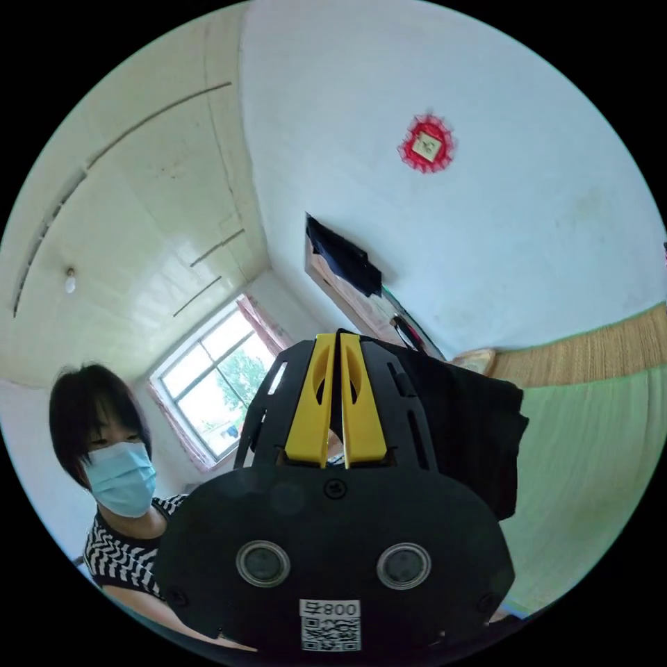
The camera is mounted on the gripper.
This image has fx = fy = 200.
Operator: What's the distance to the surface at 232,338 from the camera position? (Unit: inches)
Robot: 179.3in
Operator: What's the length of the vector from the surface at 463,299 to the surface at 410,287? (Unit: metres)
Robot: 0.531m
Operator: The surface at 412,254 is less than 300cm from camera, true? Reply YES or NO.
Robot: YES
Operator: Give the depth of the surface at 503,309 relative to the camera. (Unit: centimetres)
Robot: 109.1cm
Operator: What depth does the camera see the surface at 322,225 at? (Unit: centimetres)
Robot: 201.1cm
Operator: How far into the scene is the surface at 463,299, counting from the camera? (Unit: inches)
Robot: 53.2in
